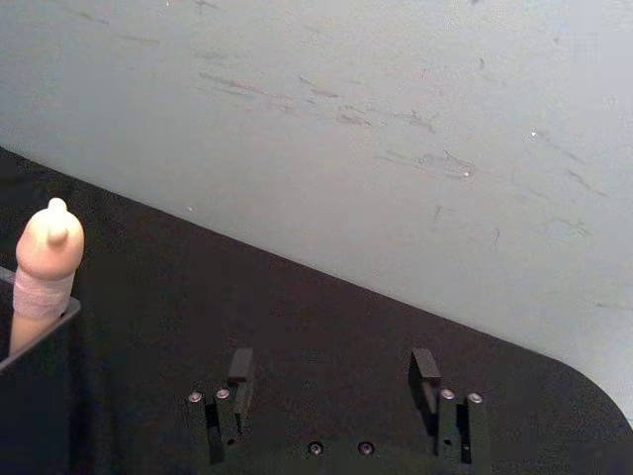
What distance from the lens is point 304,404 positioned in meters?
0.278

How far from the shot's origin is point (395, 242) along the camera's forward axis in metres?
0.408

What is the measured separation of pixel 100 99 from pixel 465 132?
370mm

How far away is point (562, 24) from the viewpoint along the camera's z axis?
0.298 m

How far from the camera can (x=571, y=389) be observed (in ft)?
1.265

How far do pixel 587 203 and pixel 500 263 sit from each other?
0.305 feet

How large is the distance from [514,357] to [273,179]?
31.2 cm

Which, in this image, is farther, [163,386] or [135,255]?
[135,255]

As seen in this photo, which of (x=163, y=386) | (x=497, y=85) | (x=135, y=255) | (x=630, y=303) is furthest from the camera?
(x=630, y=303)

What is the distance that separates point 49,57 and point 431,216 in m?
0.425

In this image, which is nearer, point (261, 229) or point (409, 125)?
point (409, 125)

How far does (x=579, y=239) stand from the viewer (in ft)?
1.209

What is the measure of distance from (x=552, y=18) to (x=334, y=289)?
0.975 feet

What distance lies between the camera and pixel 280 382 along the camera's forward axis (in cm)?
28.7

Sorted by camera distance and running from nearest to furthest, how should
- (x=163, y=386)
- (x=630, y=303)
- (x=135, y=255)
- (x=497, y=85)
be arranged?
(x=163, y=386), (x=497, y=85), (x=135, y=255), (x=630, y=303)

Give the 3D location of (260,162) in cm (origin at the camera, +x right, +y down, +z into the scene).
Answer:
(-5.5, -7.7, 40.0)

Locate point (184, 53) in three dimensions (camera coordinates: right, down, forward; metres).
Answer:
(-0.124, -0.176, 0.369)

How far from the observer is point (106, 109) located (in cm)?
41.1

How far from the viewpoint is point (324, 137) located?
37.5 cm

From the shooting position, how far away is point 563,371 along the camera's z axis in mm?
405

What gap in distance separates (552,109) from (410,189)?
5.28 inches

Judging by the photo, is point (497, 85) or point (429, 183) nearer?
point (497, 85)

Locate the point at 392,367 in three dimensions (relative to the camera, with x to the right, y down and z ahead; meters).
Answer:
(0.067, 0.112, 0.336)
